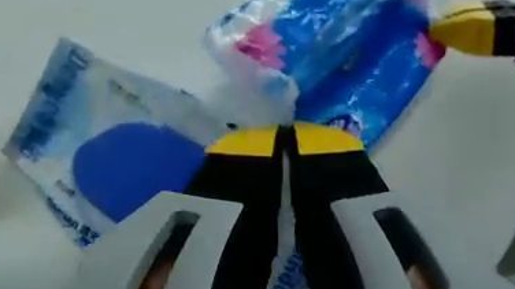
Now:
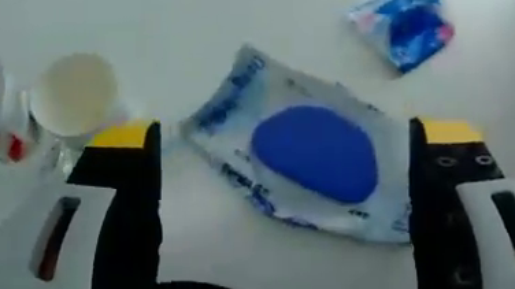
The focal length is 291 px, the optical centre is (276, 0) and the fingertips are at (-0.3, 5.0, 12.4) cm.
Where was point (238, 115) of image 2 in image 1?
[60, 134]
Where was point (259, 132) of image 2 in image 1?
[78, 158]
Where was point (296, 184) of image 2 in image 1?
[119, 226]
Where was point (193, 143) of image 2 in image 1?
[20, 170]
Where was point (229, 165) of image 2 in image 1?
[52, 200]
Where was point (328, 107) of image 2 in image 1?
[168, 124]
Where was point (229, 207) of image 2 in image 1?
[59, 254]
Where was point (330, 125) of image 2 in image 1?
[170, 148]
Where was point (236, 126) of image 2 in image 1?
[59, 149]
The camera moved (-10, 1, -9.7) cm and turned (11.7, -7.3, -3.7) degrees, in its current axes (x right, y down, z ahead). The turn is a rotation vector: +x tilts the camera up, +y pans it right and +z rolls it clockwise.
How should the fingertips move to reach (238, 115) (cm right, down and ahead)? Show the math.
In image 1: (60, 134)
Lens distortion: too large to triangulate
Depth: about 23.2 cm
Right of the camera: about -3.2 cm
Down from the camera: about 9.7 cm
Offset = (right, down, depth) - fingertips = (-3.2, 9.7, 23.2) - (-0.3, 5.0, 12.4) = (-2.9, 4.7, 10.8) cm
Is that point where the fingertips would close? no
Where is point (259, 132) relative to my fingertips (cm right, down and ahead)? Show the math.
In image 1: (78, 158)
Lens distortion: too large to triangulate
Depth: about 22.3 cm
Right of the camera: about -1.4 cm
Down from the camera: about 10.9 cm
Offset = (right, down, depth) - fingertips = (-1.4, 10.9, 22.3) - (-0.3, 5.0, 12.4) = (-1.1, 5.9, 9.9) cm
Is that point where the fingertips would close? no
